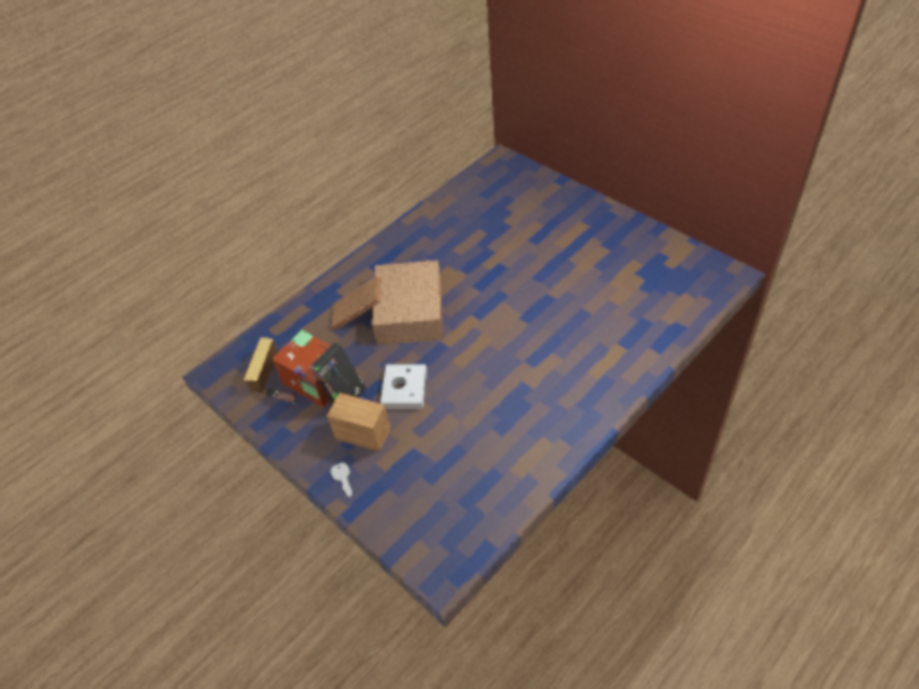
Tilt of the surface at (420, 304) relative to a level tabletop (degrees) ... 0
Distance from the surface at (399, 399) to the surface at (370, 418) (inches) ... 3.0
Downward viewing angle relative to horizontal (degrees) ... 50
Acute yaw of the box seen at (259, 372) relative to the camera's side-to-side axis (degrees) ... 82
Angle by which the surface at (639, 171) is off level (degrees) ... 90
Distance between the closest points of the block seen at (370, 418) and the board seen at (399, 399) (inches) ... 1.0
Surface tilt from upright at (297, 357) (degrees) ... 89
